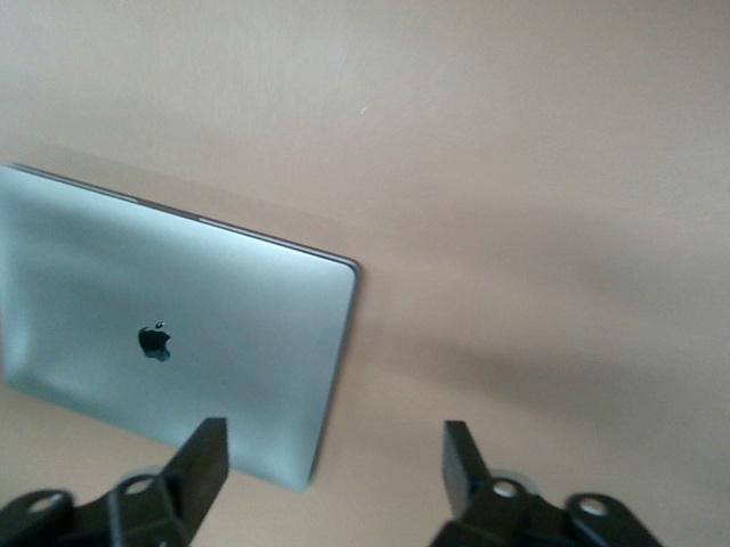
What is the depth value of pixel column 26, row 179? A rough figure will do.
Roughly 35 centimeters from the viewpoint.
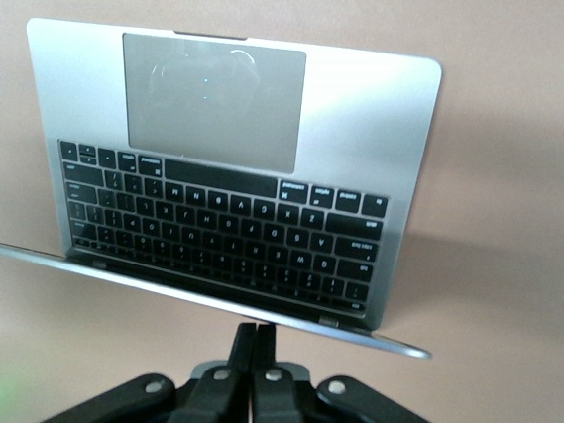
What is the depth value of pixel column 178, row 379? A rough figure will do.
Roughly 40 centimeters from the viewpoint.
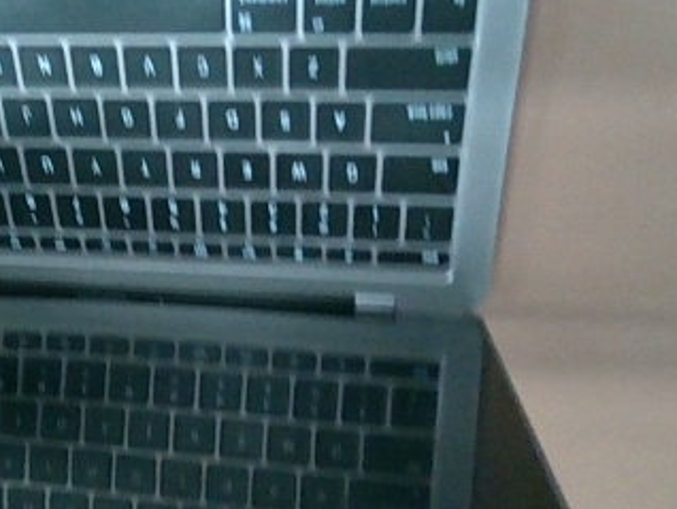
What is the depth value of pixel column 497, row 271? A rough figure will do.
Roughly 32 centimeters from the viewpoint.
